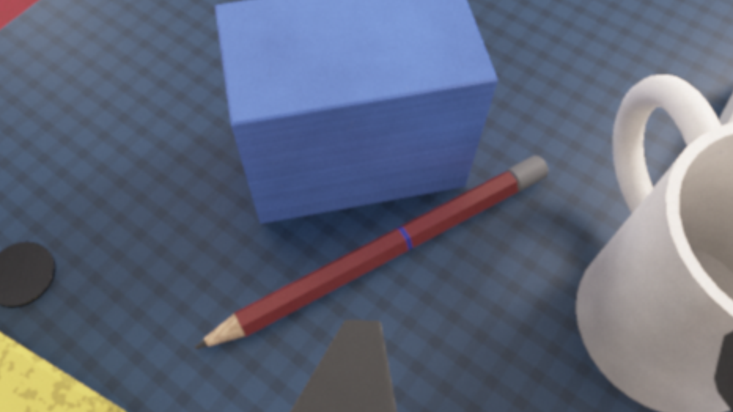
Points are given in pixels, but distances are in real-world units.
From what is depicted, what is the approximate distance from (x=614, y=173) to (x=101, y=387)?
20.8 centimetres

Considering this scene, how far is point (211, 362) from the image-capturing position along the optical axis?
0.225m

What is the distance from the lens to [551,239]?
0.249m

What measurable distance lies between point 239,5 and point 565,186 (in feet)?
0.466

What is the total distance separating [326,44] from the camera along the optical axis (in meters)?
0.205

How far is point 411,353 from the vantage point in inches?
8.99

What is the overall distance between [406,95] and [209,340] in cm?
10.7

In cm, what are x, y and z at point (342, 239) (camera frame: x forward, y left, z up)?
(24.8, 0.9, -1.3)

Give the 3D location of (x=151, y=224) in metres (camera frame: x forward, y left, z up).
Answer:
(0.250, 0.083, -0.007)

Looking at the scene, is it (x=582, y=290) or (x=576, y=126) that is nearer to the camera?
(x=582, y=290)

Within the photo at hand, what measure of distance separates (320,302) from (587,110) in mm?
139

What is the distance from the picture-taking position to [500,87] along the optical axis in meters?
0.282

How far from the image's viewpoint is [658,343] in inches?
7.41

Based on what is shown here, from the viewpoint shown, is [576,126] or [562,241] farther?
[576,126]

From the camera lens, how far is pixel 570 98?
280 mm

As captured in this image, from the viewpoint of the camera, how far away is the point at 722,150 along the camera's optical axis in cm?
18.9
